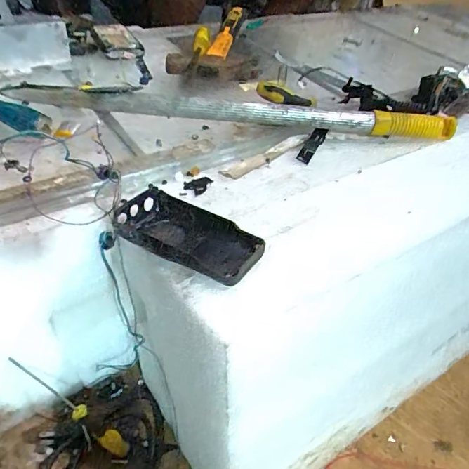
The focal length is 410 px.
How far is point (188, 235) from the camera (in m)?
0.328
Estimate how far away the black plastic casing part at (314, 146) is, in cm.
49.8
